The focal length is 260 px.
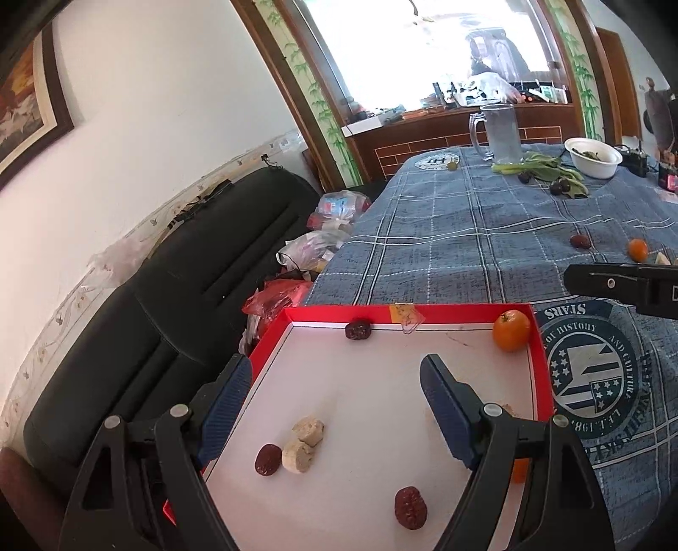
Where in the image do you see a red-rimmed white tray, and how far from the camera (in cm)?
[406,310], 22.6 cm

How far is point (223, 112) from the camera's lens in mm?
1093

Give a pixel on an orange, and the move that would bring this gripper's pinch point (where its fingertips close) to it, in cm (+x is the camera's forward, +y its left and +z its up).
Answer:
(510, 331), offset (3.8, -13.6, 0.0)

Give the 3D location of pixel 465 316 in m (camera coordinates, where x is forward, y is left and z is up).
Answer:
(0.212, -0.115, -0.026)

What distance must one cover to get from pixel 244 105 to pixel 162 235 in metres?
0.921

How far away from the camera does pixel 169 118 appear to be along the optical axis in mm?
851

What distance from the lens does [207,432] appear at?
0.064m

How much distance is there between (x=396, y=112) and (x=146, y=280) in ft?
4.441

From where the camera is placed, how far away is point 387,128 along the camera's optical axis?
107.0cm

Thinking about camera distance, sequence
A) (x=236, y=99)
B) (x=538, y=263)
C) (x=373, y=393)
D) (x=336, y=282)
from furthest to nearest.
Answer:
(x=236, y=99), (x=336, y=282), (x=538, y=263), (x=373, y=393)

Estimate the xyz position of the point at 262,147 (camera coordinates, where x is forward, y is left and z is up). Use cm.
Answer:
(134.7, 43.8, 82.5)

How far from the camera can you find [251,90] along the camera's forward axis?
3.931 feet

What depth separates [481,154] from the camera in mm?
445

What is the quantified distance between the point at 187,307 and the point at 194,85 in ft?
3.779

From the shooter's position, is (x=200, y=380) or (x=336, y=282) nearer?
(x=336, y=282)

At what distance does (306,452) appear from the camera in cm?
16.3

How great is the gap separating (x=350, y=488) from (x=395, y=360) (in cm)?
11.7

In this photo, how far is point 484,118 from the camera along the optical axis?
1.298 ft

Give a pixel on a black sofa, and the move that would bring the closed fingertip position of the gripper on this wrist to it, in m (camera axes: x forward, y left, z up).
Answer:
(139, 313), offset (0.533, 0.631, -0.052)

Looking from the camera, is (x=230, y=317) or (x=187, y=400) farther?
(x=230, y=317)
